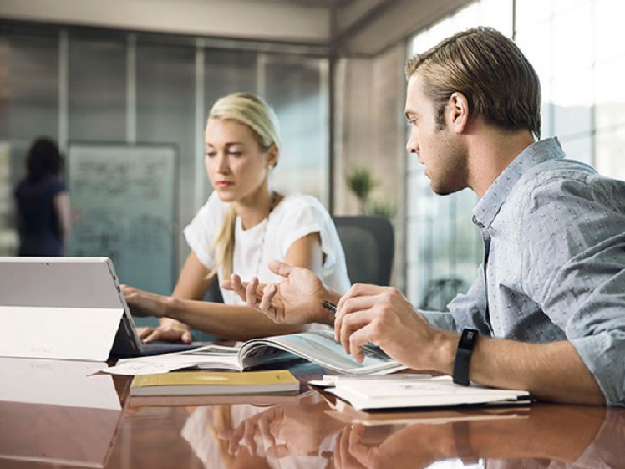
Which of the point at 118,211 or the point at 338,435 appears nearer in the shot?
the point at 338,435

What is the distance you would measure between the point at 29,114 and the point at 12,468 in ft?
24.4

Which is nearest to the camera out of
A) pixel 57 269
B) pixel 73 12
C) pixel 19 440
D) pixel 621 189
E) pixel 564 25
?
pixel 19 440

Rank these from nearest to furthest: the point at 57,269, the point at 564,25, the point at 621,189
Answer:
the point at 621,189 → the point at 57,269 → the point at 564,25

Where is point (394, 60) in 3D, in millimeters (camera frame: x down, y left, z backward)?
(-1710, -810, -7796)

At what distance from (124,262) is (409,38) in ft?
11.4

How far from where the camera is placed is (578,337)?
1021 millimetres

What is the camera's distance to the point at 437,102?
4.58 ft

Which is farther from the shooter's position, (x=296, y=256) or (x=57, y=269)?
(x=296, y=256)

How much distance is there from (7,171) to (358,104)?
3.56 meters

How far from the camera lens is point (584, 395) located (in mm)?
988

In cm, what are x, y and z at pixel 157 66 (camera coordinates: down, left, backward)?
(-168, 155, -792)

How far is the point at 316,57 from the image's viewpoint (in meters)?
8.32

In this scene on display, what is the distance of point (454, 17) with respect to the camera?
679 centimetres

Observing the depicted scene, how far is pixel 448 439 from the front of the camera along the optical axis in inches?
31.2

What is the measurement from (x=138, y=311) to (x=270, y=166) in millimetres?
936

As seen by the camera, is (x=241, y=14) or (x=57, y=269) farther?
(x=241, y=14)

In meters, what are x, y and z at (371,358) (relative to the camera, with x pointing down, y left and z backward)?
(0.21, -0.10, -1.35)

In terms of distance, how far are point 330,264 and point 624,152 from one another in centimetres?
329

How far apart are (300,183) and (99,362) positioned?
701cm

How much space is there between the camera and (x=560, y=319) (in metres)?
1.05

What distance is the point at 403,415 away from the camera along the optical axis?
0.91 m

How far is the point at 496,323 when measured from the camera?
4.20ft
